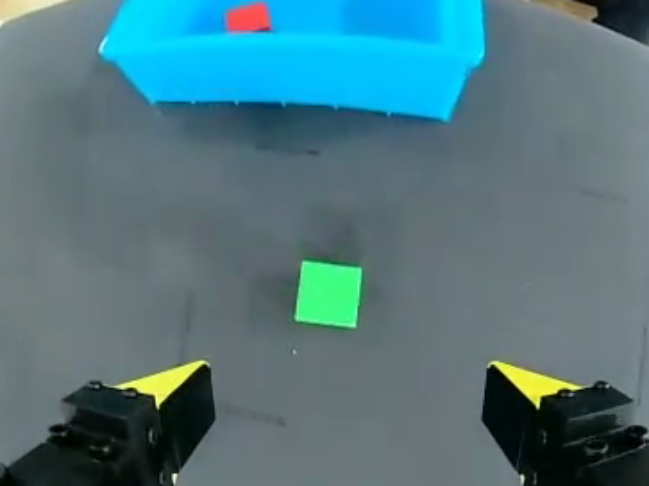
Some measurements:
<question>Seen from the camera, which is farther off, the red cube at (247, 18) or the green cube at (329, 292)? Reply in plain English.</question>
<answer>Depth comparison of the red cube at (247, 18) and the green cube at (329, 292): the farther is the red cube.</answer>
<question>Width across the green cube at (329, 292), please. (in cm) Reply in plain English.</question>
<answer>The estimated width of the green cube at (329, 292) is 3.0 centimeters.</answer>
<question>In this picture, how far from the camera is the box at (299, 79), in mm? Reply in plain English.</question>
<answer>The box at (299, 79) is at a depth of 204 millimeters.</answer>
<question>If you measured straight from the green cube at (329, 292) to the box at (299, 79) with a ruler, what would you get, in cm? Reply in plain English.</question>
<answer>The green cube at (329, 292) and the box at (299, 79) are 12.2 centimeters apart.</answer>
